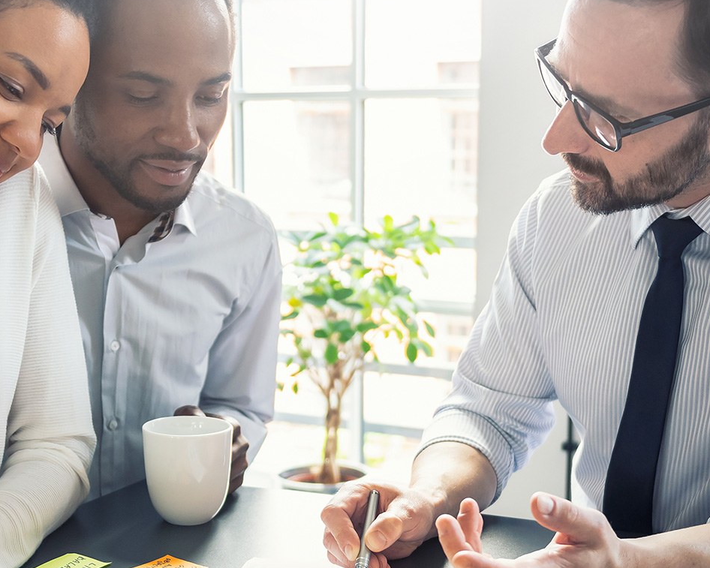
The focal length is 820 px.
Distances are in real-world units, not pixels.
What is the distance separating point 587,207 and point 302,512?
638 mm

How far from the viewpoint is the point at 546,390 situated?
4.53 ft

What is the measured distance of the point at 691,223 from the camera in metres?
1.20

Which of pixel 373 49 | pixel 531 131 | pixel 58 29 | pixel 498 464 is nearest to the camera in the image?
pixel 58 29

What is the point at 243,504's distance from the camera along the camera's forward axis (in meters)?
1.11

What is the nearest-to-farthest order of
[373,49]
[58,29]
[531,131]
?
[58,29] < [531,131] < [373,49]

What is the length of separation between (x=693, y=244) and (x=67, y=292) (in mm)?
908

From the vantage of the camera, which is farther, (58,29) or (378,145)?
(378,145)

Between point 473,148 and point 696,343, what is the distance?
162cm

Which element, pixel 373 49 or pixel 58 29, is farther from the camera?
pixel 373 49

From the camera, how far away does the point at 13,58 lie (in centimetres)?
98

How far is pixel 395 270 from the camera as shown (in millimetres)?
2657

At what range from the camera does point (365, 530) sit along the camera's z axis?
0.89 m

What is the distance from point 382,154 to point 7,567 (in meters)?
2.13

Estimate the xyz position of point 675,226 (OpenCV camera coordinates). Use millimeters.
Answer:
(475, -84, 1210)

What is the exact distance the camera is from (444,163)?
2.75 metres

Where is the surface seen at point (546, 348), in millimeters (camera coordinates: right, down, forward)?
(319, 108, 1359)

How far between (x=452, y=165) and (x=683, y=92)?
1.58 m

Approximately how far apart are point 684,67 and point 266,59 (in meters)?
2.02

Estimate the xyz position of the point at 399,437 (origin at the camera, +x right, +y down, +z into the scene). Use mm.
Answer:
(159, 544, 2882)

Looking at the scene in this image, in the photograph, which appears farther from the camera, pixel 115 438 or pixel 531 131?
pixel 531 131

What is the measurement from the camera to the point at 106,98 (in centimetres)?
131

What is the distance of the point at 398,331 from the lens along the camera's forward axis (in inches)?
95.1
